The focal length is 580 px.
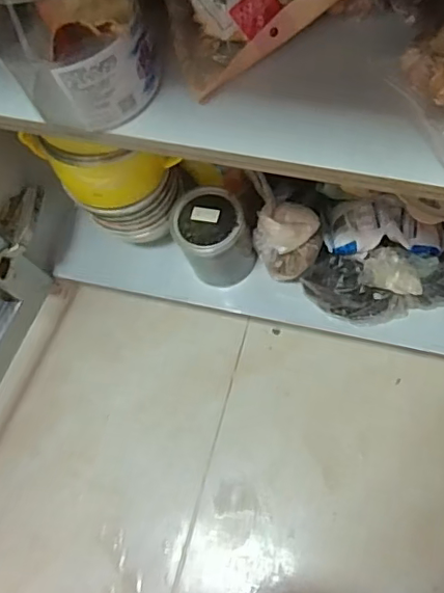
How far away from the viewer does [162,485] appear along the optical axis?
74.4 cm

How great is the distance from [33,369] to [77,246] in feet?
0.567

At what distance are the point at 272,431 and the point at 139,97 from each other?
46.6 centimetres

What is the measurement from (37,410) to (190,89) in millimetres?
505

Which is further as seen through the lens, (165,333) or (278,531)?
(165,333)

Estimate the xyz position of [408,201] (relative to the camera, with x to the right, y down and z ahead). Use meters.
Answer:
(0.204, -0.103, 0.604)

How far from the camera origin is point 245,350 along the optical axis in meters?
0.782

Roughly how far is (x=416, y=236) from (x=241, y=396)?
0.302 metres

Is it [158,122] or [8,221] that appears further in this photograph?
[8,221]

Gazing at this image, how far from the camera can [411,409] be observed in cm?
71.9

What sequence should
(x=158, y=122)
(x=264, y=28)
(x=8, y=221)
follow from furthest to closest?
(x=8, y=221) → (x=158, y=122) → (x=264, y=28)

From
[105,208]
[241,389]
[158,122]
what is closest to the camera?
[158,122]

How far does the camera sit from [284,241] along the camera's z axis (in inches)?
25.36

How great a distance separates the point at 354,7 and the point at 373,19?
0.018 meters

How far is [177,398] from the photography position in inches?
30.53

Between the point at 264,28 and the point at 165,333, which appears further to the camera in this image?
the point at 165,333

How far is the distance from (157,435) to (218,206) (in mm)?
298

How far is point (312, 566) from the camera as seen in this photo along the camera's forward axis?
69.0 cm

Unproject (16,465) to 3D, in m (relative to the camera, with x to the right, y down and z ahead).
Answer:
(-0.240, 0.195, 0.774)

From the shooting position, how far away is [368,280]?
642 mm

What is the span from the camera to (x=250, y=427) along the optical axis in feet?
2.469

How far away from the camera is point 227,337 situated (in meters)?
0.791

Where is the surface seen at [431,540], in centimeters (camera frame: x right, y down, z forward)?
(24.1, 27.3, 67.6)
